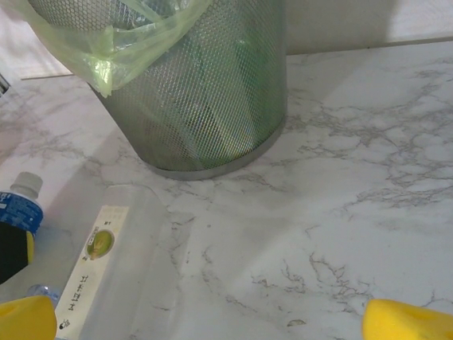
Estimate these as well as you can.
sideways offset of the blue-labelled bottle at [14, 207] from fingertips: left by 8.2 in
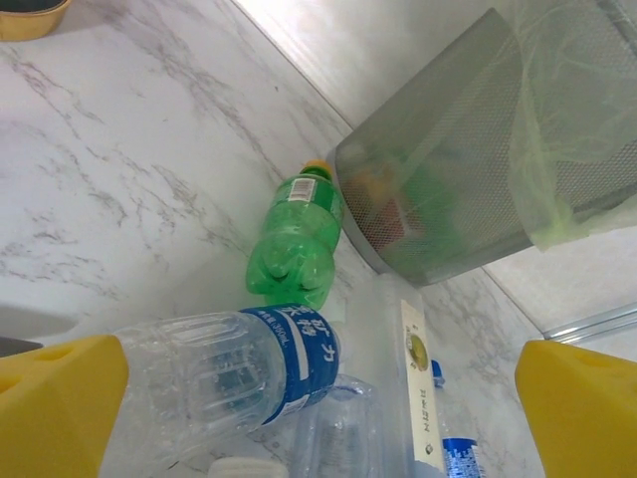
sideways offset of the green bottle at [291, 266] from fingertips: left by 0.8 in
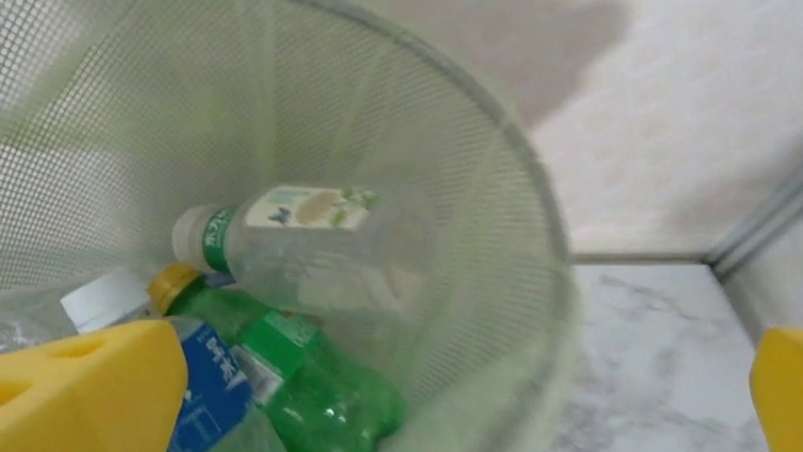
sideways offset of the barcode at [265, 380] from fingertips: left by 4.2 in
